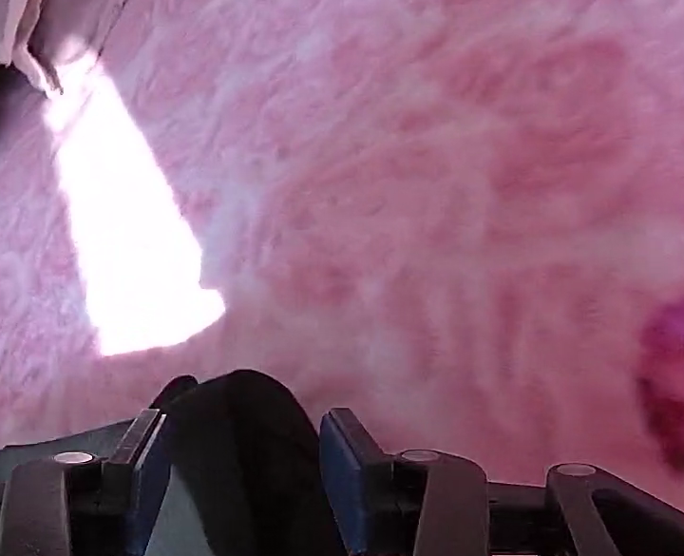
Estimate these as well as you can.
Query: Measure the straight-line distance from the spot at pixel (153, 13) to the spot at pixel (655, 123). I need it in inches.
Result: 21.2 in
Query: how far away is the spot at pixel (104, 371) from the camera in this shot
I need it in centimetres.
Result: 38.2 cm
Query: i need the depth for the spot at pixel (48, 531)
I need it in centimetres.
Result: 7.4 cm
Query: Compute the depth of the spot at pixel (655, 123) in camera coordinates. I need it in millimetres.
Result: 210 mm
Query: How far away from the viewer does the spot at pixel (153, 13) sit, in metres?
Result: 0.627 m
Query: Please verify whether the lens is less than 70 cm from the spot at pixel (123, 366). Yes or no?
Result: yes
